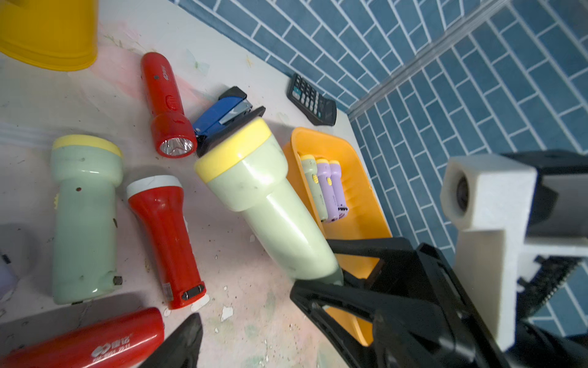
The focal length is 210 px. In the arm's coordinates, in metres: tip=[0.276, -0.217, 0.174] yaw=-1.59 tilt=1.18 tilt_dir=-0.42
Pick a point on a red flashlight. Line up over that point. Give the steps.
Red flashlight: pixel (166, 242)
Going straight down, the gripper lands at: (170, 323)
Error right in the picture ≈ -0.030 m
Error up in the picture ≈ 0.060 m
Picture right, in the arm's axes = (cos(yaw), sin(yaw)) = (cos(-1.59), sin(-1.59)) = (-0.019, -1.000)
Picture up, in the arm's axes = (-sin(yaw), cos(yaw)) = (1.000, -0.019)
Move = error right × picture right + error up × picture up = -0.030 × (-0.019, -1.000) + 0.060 × (1.000, -0.019) = (0.061, 0.029) m
Goal = tip + move = (0.276, -0.217) + (0.061, 0.029) = (0.337, -0.188) m
Length of the move = √(0.061² + 0.029²) = 0.068 m
Lined up before moving (within 0.02 m)? 0.068 ≥ 0.02, so no
